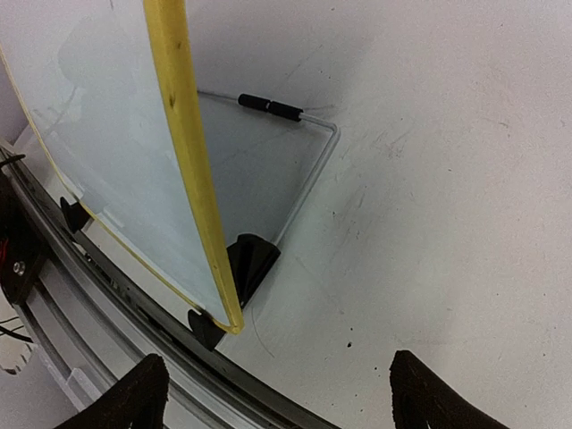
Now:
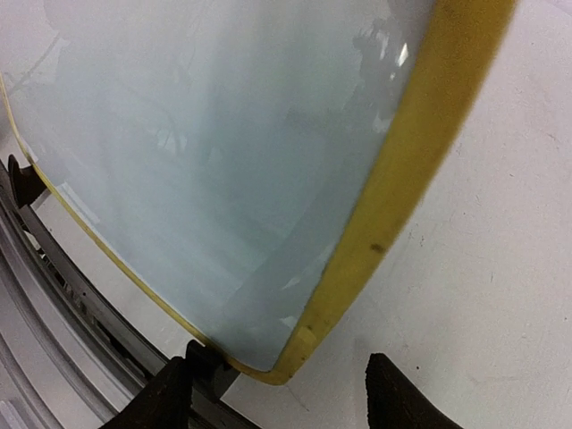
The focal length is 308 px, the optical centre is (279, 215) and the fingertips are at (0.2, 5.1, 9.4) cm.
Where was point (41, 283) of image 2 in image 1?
[95, 283]
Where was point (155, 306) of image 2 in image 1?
[168, 288]
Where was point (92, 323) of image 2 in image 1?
[135, 308]
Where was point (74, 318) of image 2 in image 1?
[122, 305]
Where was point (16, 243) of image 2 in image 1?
[71, 254]
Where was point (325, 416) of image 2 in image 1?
[286, 361]
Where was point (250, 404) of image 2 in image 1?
[234, 351]
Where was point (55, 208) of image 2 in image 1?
[100, 231]
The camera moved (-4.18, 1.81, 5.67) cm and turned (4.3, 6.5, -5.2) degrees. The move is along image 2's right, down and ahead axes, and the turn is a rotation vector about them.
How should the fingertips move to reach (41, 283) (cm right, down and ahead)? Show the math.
Match in image 1: (95, 283)
Lens distortion: too large to triangulate
Estimated depth ≈ 12.6 cm
Right of the camera ≈ -12.5 cm
Down from the camera ≈ 3.6 cm
From the fingertips = (right, down, depth) - fingertips = (-12.5, 3.6, 12.6) - (0.2, 5.1, 9.4) = (-12.7, -1.5, 3.2) cm
Between the fingers? no
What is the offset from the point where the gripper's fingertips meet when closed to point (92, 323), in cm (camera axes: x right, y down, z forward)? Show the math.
Match in image 1: (135, 308)
Lens distortion: too large to triangulate
Estimated depth ≈ 12.1 cm
Right of the camera ≈ -8.8 cm
Down from the camera ≈ 5.1 cm
From the fingertips = (right, down, depth) - fingertips = (-8.8, 5.1, 12.1) - (0.2, 5.1, 9.4) = (-9.0, 0.0, 2.7) cm
Between the fingers? no
